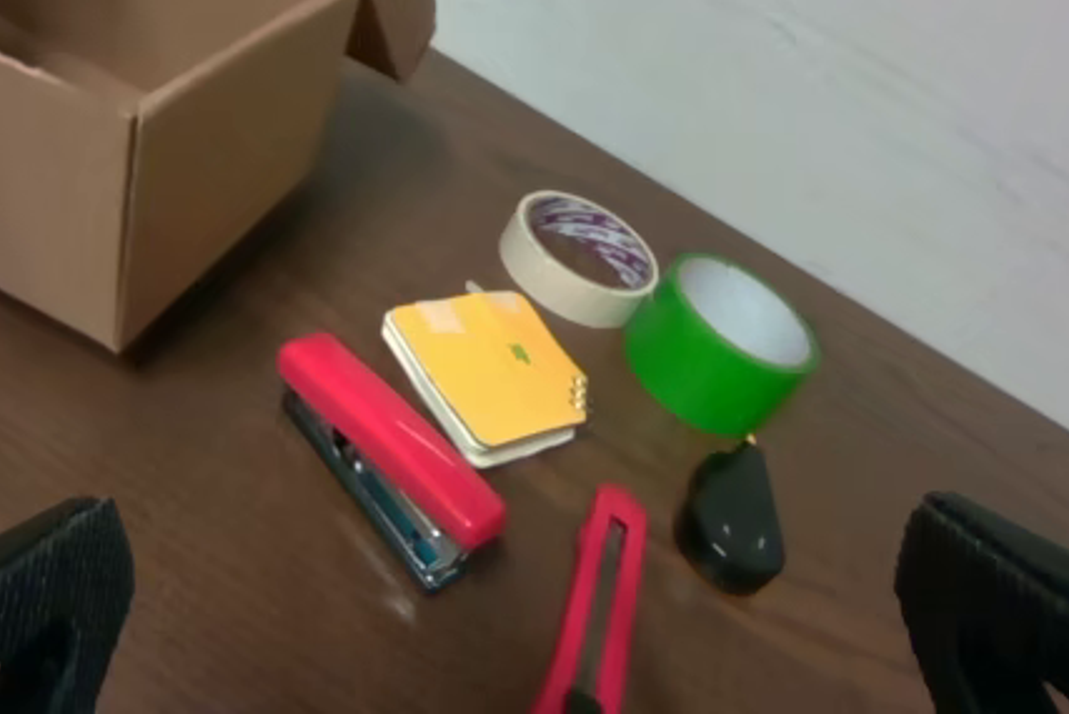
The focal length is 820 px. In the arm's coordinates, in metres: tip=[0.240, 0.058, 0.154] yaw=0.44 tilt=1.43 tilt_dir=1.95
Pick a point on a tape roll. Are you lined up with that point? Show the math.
Tape roll: pixel (742, 364)
Where the gripper would land if lowered vertically: below the picture
Offset right in the picture: about 0.166 m
Offset up in the picture: about 0.236 m
Picture right, in the arm's axes = (cos(yaw), sin(yaw)) = (cos(0.44), sin(0.44)) = (0.905, 0.426)
Picture up, in the arm's axes = (-sin(yaw), cos(yaw)) = (-0.426, 0.905)
Move = offset right * picture right + offset up * picture up = 0.166 * (0.905, 0.426) + 0.236 * (-0.426, 0.905) = (0.050, 0.284) m
Goal = tip + move = (0.240, 0.058) + (0.050, 0.284) = (0.290, 0.342) m
Distance to move = sqrt(0.050^2 + 0.284^2) = 0.288 m
Lined up (within 0.02 m)? 0.288 >= 0.02, so no
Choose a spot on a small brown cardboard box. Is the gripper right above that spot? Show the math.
Small brown cardboard box: pixel (146, 33)
Where the gripper would land if lowered vertically: below the picture
Offset right in the picture: about -0.142 m
Offset up in the picture: about 0.308 m
Picture right, in the arm's axes = (cos(yaw), sin(yaw)) = (cos(0.44), sin(0.44)) = (0.905, 0.426)
Picture up, in the arm's axes = (-sin(yaw), cos(yaw)) = (-0.426, 0.905)
Move = offset right * picture right + offset up * picture up = -0.142 * (0.905, 0.426) + 0.308 * (-0.426, 0.905) = (-0.260, 0.218) m
Goal = tip + move = (0.240, 0.058) + (-0.260, 0.218) = (-0.020, 0.276) m
Distance to move = sqrt((-0.260)^2 + 0.218^2) = 0.339 m
Lined up (within 0.02 m)? 0.339 >= 0.02, so no
